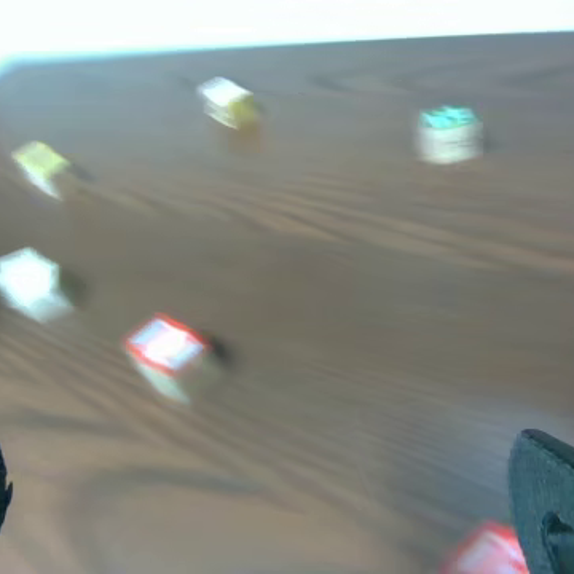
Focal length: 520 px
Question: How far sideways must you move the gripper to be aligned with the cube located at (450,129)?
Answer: right 148mm

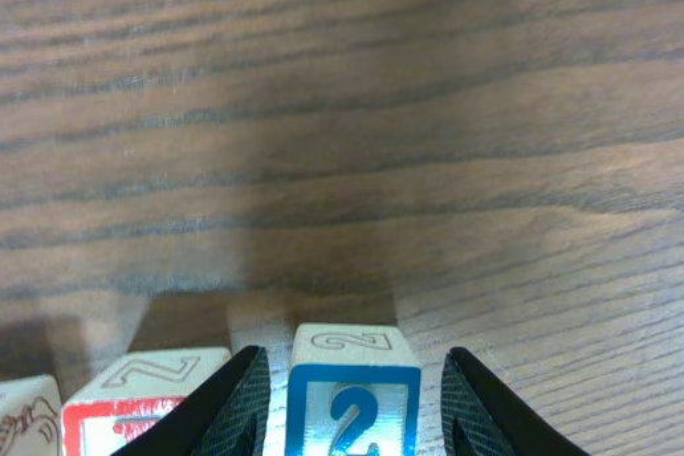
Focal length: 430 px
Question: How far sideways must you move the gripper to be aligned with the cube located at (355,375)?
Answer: right 2mm

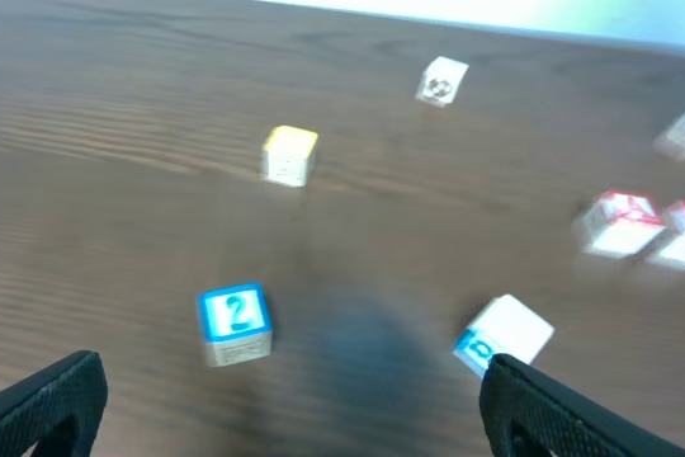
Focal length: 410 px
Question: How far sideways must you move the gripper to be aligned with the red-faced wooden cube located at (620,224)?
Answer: right 223mm

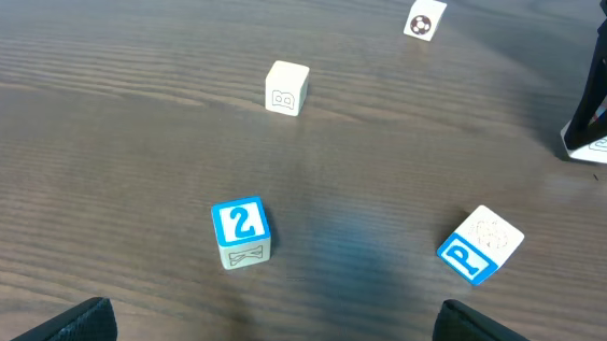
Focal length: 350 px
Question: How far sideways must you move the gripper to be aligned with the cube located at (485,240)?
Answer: right 124mm

